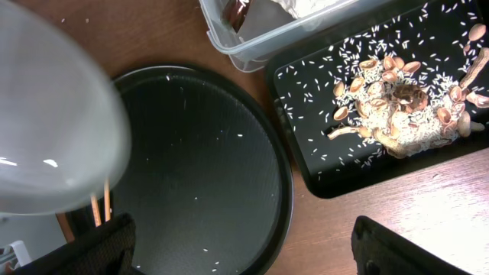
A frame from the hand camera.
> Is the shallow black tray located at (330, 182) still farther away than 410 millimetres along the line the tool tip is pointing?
No.
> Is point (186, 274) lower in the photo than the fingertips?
Yes.
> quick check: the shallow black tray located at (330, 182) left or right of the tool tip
Right.
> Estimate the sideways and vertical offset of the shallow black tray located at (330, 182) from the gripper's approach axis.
Right by 117 millimetres, then down by 123 millimetres.
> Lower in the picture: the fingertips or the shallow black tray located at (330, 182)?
The fingertips.
